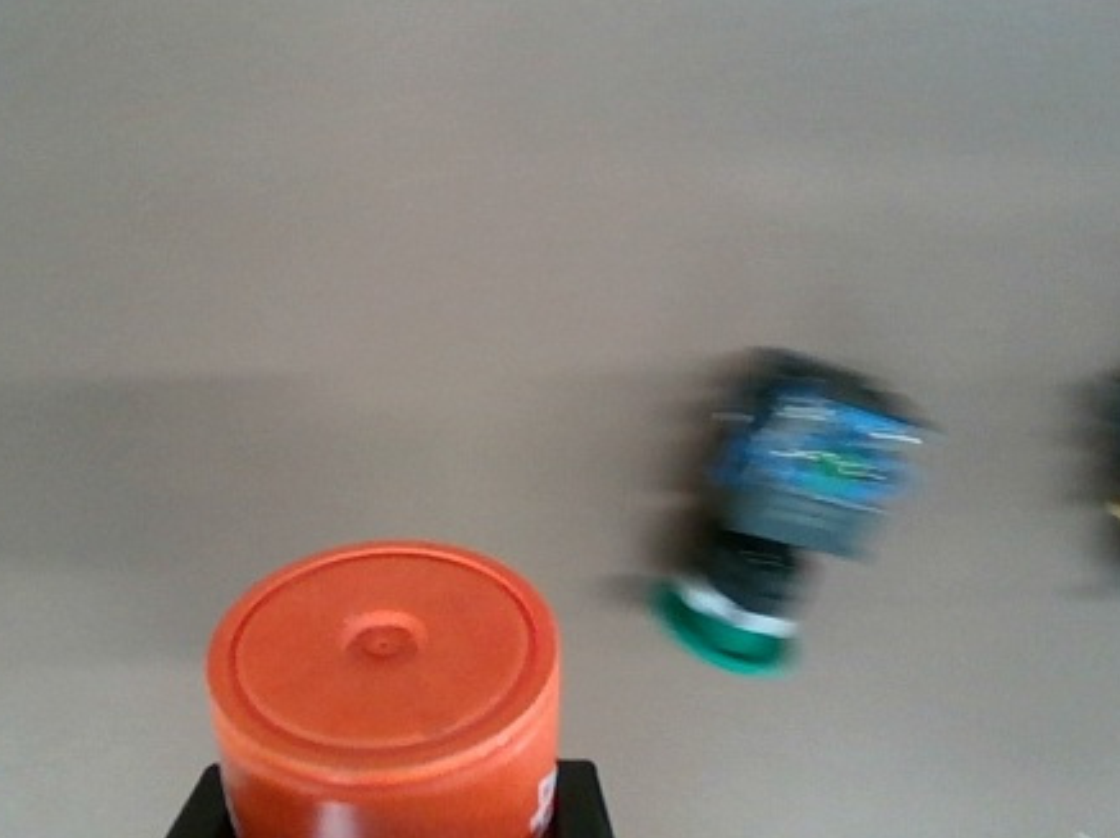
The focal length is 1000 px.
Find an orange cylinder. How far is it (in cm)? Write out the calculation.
Location: (385, 672)
Edge pixels: (226, 793), (552, 793)
Apparent size = 552 − 226 = 326 px
Actual size ≈ 4.1 cm
Depth = focal length × actual size ÷ apparent size = 1000 × 4.1 ÷ 326 = 12.6 cm
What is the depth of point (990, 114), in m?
0.220
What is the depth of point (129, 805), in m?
0.309
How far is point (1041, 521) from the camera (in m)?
0.280
